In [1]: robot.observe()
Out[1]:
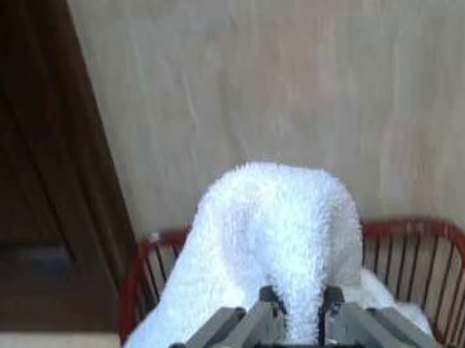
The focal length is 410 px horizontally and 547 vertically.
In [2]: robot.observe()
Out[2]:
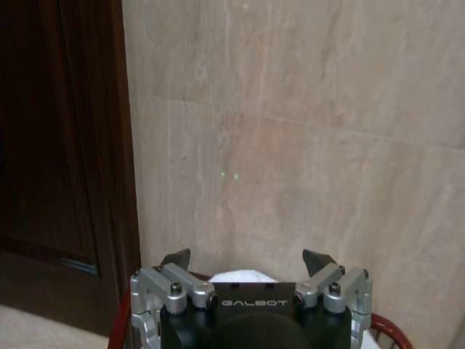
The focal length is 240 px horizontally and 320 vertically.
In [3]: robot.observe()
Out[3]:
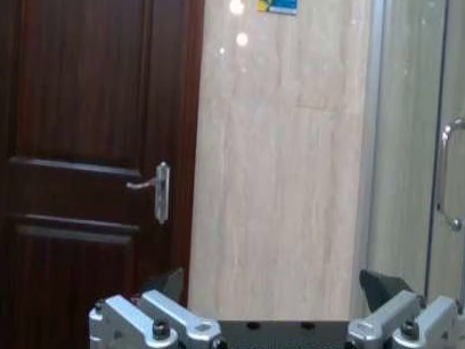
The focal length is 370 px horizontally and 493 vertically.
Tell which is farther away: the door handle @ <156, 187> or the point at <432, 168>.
The door handle @ <156, 187>

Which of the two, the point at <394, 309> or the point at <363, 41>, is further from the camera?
The point at <363, 41>

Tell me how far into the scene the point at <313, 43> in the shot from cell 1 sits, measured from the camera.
Roughly 386 mm

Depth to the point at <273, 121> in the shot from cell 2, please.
Roughly 318 mm

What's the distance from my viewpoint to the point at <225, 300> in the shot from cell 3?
Roughly 1121 mm

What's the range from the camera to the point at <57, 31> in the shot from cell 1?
Roughly 410 mm

